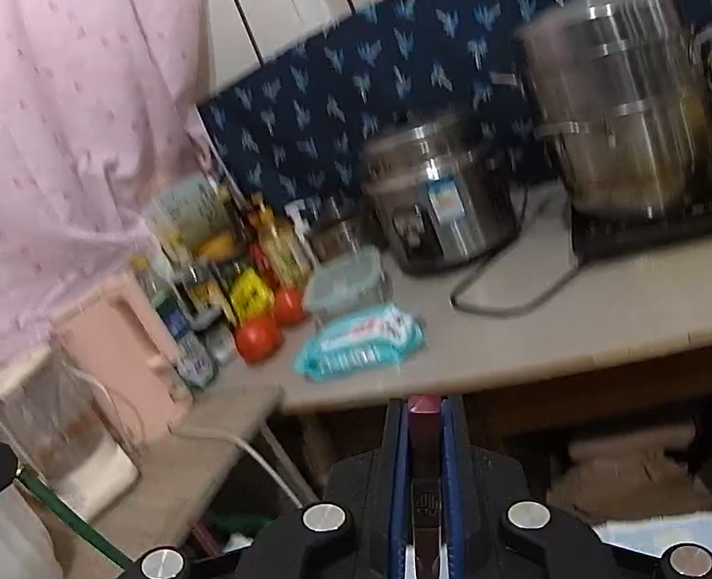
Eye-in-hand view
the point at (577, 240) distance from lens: 729 mm
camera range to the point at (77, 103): 976 mm
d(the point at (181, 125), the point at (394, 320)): 821 mm
